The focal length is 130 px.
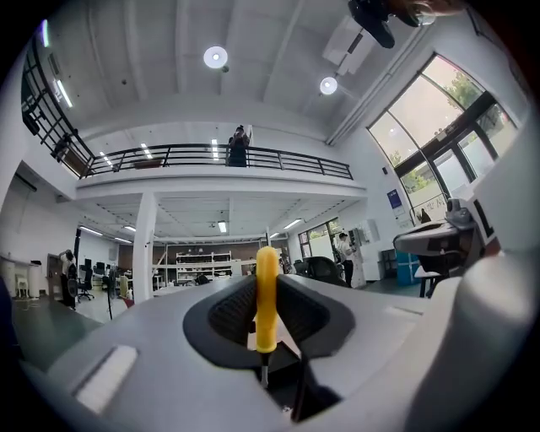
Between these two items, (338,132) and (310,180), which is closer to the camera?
(310,180)

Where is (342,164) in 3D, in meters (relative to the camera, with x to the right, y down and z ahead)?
(2.650, -1.724, 3.941)

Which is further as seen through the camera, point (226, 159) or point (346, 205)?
point (346, 205)

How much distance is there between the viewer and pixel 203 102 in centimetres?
314.4

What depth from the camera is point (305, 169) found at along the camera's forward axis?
3428 mm

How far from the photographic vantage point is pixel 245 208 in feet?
11.851

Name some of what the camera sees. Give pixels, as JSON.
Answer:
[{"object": "yellow handle", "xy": [267, 295]}]

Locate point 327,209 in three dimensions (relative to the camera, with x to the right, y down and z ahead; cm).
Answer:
(244.5, -16.8, 489.3)

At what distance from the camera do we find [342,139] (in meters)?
4.255

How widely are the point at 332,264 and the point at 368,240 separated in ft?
11.851

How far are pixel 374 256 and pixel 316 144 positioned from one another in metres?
4.168

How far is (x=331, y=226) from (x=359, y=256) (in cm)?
200.7

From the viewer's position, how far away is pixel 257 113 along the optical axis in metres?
3.613

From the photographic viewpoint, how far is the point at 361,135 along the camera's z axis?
3.472 meters

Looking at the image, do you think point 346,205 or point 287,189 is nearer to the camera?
point 287,189

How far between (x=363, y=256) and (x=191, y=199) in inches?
196.31

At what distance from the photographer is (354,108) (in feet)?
10.162

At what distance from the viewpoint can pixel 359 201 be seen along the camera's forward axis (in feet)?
12.388
